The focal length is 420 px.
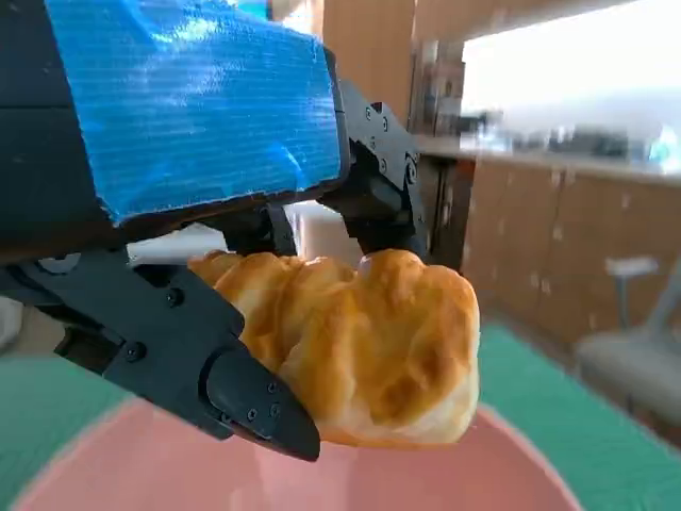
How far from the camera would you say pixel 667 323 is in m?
1.075

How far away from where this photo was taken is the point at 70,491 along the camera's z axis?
149 millimetres

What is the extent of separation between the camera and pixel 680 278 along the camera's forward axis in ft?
3.424

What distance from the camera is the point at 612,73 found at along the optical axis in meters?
1.691

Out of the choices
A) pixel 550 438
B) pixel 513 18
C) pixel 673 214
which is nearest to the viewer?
pixel 550 438

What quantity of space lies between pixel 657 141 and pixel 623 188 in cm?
28.0

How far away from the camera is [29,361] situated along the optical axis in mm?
385

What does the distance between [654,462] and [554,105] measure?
79.88 inches

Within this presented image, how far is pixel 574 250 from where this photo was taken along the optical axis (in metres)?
1.642

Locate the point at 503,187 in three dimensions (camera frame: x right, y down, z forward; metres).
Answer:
(0.793, -0.339, 2.004)

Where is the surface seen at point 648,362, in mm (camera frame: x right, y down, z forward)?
(674, 227, 899)

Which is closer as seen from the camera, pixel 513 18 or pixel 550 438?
pixel 550 438

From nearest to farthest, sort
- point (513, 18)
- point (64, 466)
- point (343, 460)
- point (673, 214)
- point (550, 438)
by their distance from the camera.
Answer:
point (64, 466) < point (343, 460) < point (550, 438) < point (673, 214) < point (513, 18)

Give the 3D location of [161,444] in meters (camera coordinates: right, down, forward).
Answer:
(-0.082, 0.086, 0.192)

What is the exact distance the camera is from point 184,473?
7.86 inches

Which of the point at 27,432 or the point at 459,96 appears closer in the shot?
the point at 27,432

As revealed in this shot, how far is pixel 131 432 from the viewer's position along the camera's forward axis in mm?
180

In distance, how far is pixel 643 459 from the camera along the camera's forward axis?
309 millimetres

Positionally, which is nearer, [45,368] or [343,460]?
[343,460]

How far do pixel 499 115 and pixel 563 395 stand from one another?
2.254 m

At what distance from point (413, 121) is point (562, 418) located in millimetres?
2747

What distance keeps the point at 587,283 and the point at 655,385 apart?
812 mm

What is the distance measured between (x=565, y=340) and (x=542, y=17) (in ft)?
4.630
